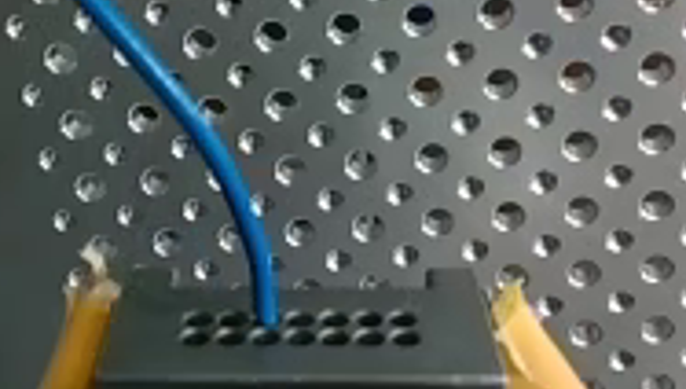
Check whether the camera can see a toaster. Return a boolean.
false

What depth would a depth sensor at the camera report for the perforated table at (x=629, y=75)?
~29.9 centimeters

